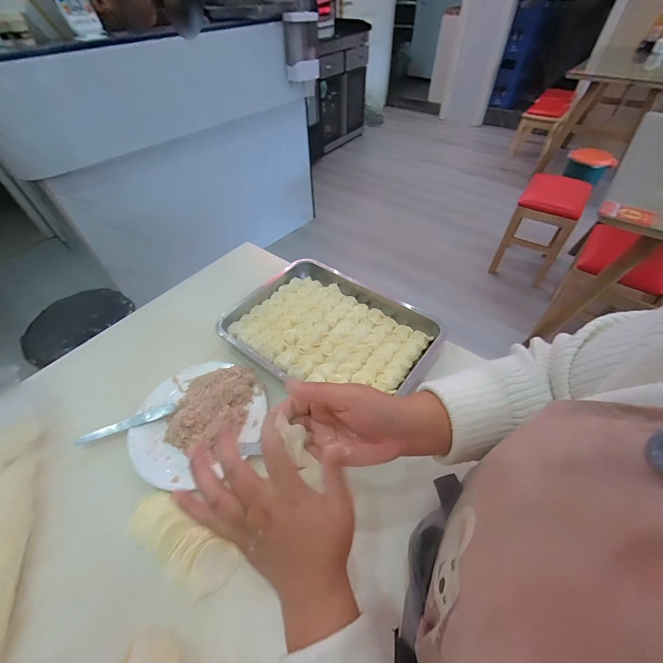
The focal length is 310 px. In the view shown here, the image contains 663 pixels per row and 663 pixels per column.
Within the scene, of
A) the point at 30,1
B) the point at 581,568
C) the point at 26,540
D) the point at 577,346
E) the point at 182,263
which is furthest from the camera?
the point at 182,263

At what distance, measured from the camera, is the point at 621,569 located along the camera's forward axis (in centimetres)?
14.9

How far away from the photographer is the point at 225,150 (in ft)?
5.42

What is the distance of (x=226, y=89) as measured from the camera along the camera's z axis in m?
1.39

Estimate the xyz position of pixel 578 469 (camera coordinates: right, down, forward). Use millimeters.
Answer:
(149, 83, 189)

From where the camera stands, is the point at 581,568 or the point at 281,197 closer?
the point at 581,568

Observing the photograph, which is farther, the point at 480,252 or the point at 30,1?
the point at 480,252

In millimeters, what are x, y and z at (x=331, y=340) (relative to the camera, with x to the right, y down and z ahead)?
(-1, 18, 642)

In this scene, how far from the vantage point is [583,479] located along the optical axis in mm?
184

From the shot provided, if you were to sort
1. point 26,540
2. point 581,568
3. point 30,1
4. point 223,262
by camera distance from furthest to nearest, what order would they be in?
point 30,1
point 223,262
point 26,540
point 581,568

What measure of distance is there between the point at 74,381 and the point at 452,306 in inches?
69.40

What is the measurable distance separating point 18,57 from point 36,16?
0.18 meters

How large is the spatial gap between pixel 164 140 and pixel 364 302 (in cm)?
135.9

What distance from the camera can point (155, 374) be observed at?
64.1cm

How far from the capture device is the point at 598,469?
18.2 centimetres

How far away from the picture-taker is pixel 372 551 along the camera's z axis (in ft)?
1.39

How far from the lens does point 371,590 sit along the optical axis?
1.288 ft

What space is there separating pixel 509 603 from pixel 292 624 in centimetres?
15.0

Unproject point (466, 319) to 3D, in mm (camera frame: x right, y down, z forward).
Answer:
(799, -69, 1852)

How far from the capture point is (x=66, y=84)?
3.615 ft

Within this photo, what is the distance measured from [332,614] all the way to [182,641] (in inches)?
11.28

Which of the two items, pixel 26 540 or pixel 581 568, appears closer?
pixel 581 568

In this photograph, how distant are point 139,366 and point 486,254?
6.634 ft
